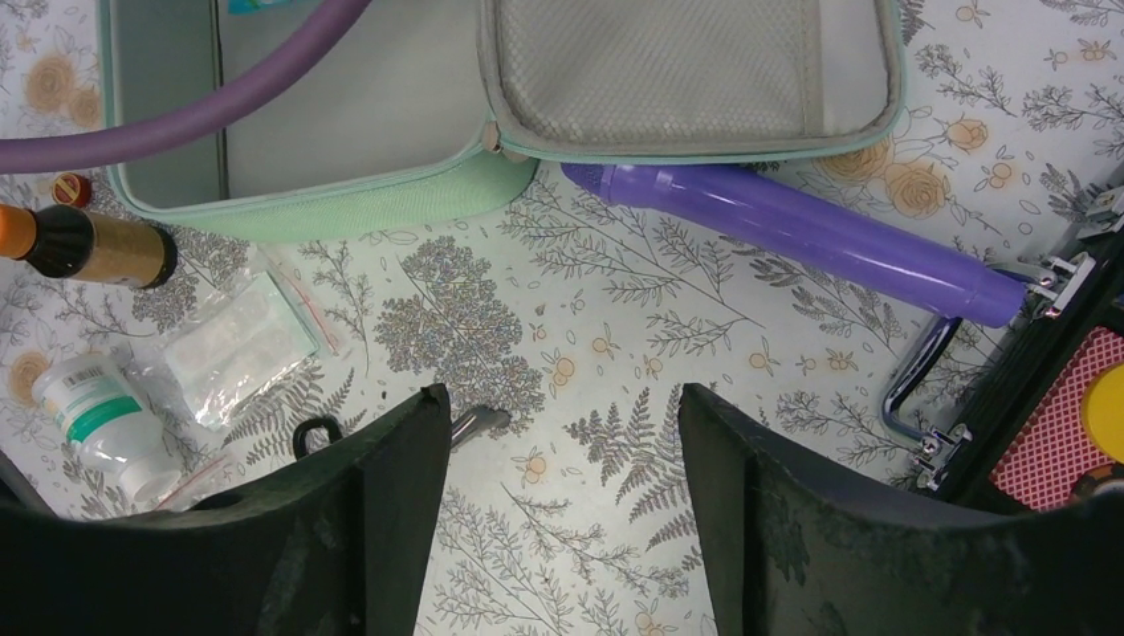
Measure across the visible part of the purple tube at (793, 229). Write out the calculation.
True span ≈ 3.1 cm
Opposite edges: (785, 256), (805, 195)
Span in the image = √((805 − 785)² + (256 − 195)²) = 64 px
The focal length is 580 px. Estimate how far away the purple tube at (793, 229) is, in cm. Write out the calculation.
Depth = focal length × true span ÷ span in the image = 580 × 3.1 ÷ 64 = 28.1 cm
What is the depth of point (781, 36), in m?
0.285
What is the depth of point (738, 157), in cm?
27.7
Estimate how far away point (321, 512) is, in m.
0.073
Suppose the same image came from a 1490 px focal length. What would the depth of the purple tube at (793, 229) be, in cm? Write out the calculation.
Depth = focal length × true span ÷ span in the image = 1490 × 3.1 ÷ 64 = 72.2 cm
